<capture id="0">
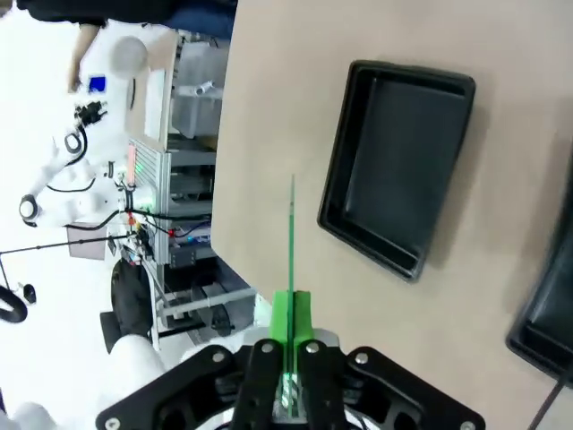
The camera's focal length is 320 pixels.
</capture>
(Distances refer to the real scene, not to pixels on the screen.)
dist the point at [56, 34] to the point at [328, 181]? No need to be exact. ~3.0 m.
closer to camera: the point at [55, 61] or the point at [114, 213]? The point at [114, 213].
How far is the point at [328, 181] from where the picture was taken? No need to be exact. ~0.4 m.
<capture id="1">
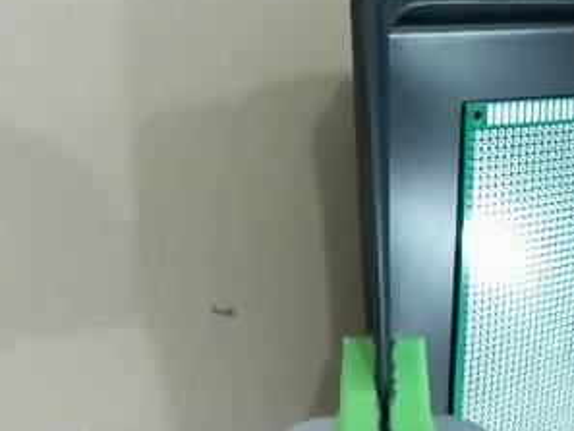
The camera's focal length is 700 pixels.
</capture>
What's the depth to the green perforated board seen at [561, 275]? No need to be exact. ~0.2 m.
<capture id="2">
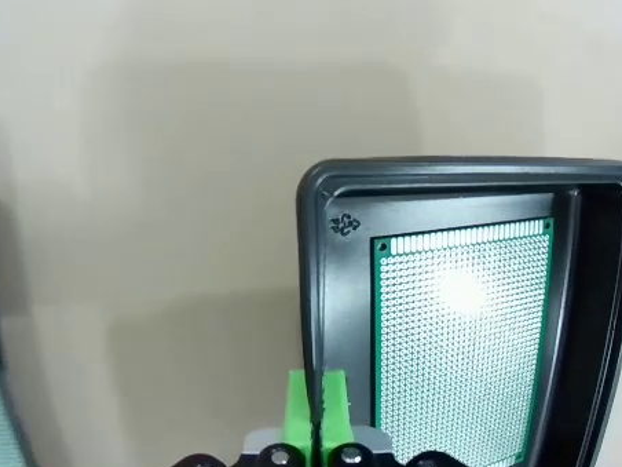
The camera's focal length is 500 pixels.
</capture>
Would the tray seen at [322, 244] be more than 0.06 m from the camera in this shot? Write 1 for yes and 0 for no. 1
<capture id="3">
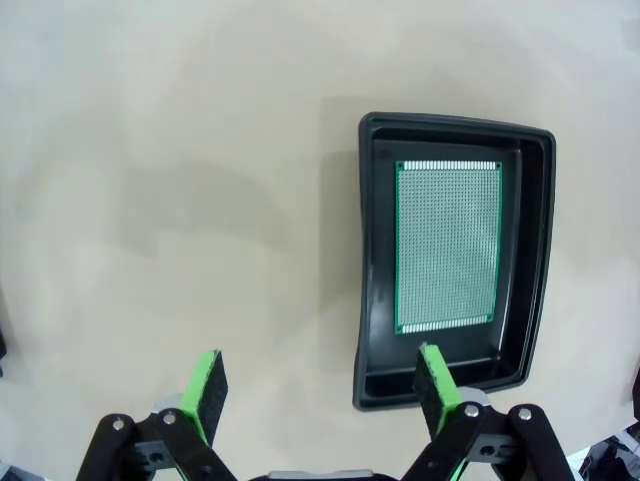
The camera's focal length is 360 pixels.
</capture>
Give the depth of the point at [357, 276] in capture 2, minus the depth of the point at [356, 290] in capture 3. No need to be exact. -0.1 m.
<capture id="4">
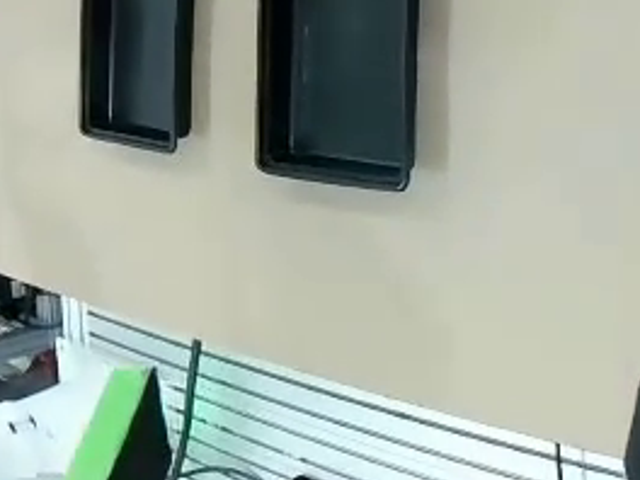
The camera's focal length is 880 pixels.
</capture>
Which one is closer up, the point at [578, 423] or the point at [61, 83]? The point at [578, 423].
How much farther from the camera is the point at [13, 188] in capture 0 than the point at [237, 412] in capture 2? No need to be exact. 1.8 m.
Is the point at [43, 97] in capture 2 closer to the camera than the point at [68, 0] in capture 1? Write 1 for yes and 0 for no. 0
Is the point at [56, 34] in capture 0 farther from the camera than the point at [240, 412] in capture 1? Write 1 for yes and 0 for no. 1
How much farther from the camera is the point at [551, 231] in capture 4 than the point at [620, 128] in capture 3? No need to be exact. 0.3 m.
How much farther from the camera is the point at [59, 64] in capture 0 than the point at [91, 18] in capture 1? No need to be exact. 1.9 m.
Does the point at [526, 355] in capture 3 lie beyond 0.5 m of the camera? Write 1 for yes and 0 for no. 0
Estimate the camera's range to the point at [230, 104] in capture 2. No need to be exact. ~0.2 m.
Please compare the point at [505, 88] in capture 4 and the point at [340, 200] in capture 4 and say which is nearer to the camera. The point at [505, 88] in capture 4.
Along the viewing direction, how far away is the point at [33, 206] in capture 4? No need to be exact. ~0.9 m.
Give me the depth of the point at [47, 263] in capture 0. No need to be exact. ~2.2 m.
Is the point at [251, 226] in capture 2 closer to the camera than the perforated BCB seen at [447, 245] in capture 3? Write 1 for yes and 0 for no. 1
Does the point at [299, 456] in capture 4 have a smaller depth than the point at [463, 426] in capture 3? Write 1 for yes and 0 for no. 0
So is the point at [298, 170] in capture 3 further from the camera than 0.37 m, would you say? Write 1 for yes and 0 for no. 0
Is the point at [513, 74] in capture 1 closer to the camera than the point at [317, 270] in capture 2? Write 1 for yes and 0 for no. 0
